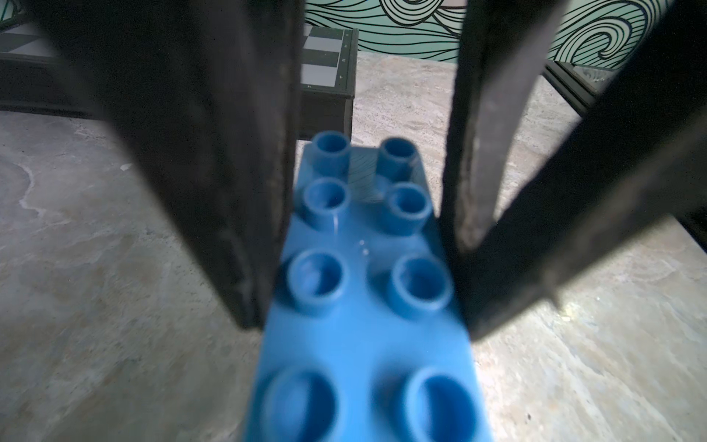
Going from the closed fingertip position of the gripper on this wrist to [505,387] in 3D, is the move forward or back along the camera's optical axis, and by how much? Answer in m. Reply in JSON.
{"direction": "forward", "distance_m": 0.019}

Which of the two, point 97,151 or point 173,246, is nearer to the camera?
point 173,246

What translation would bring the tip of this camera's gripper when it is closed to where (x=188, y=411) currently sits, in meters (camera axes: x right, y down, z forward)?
(-0.067, 0.022, 0.007)

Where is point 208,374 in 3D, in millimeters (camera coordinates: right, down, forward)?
(-63, 62, 111)

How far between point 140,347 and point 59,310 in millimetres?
49

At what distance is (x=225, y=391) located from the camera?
0.107m

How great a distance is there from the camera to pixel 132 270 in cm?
13.7

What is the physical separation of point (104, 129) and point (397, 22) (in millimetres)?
413

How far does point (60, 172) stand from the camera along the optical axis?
0.175m

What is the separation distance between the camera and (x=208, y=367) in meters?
0.112

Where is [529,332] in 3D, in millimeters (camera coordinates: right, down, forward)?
(95, 53, 130)

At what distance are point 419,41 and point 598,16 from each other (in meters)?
0.279

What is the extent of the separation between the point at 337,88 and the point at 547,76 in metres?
0.375

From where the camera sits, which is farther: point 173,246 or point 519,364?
point 173,246

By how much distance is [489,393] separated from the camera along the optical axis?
0.113 m

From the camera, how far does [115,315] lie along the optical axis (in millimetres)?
122

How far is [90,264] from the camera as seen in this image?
137 mm

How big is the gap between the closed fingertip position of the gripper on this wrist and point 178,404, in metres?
0.075

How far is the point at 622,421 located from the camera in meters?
0.111

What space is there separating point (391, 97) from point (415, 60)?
125 mm

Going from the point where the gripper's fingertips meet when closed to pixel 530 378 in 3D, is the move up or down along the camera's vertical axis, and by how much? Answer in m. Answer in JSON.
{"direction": "down", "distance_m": 0.018}

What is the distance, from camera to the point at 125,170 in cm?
18.0

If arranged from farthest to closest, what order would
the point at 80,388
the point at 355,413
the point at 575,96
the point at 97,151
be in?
the point at 575,96
the point at 97,151
the point at 80,388
the point at 355,413

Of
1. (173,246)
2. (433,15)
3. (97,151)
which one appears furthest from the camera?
(433,15)

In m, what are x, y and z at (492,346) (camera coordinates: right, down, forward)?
(0.072, 0.057, 0.124)

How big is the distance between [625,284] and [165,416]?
253 millimetres

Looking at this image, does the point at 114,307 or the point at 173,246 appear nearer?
the point at 114,307
